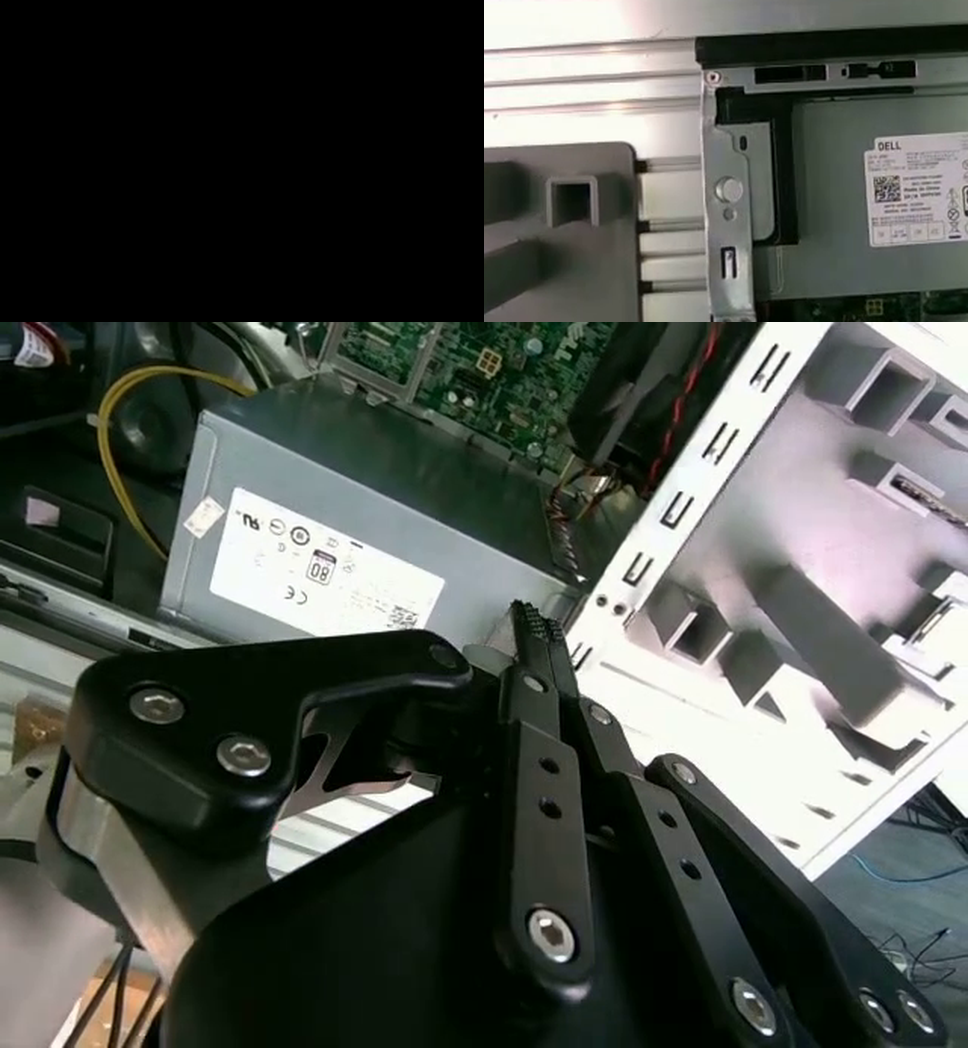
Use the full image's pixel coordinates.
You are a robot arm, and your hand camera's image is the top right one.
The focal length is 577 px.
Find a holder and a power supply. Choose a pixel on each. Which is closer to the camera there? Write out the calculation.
Holder: at (488, 264), depth ≈ 30.9 cm
Power supply: at (952, 206), depth ≈ 22.4 cm
Compare the depths: 22.4 < 30.9
Closer: power supply
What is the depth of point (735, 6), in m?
0.38
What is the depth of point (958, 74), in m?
0.22
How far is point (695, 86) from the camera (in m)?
0.38
